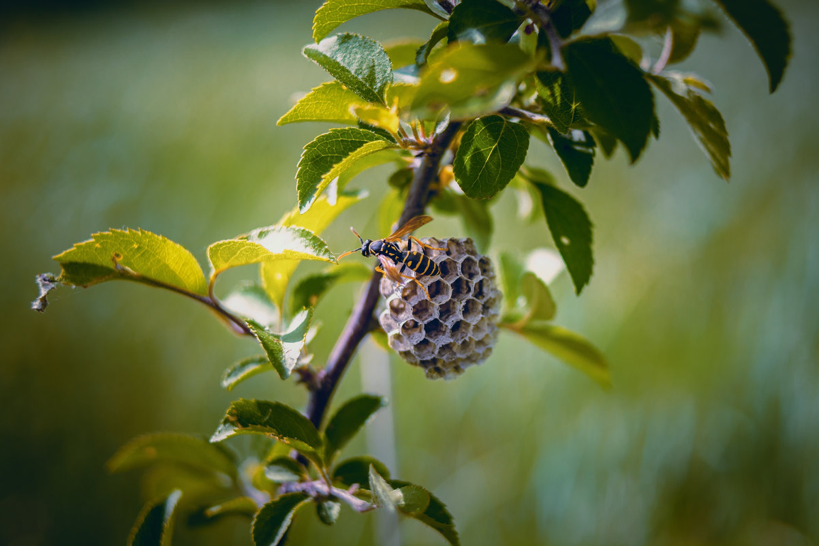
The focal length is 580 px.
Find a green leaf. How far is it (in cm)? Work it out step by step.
Position in the image: (131, 262)
Opposite edges: (54, 257), (202, 270)
Size in the image = √((202 − 54)² + (270 − 257)²) = 149 px
Physical size ≈ 2.3 cm
Depth = focal length × physical size ÷ size in the image = 580 × 2.3 ÷ 149 = 9.0 cm
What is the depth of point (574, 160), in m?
0.094
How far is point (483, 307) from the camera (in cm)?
10.8
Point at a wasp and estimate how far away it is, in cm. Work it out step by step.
Position in the image: (400, 255)
Opposite edges: (344, 253), (440, 267)
Size in the image = √((440 − 344)² + (267 − 253)²) = 97 px
Physical size ≈ 1.7 cm
Depth = focal length × physical size ÷ size in the image = 580 × 1.7 ÷ 97 = 10.2 cm
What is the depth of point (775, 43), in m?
0.071
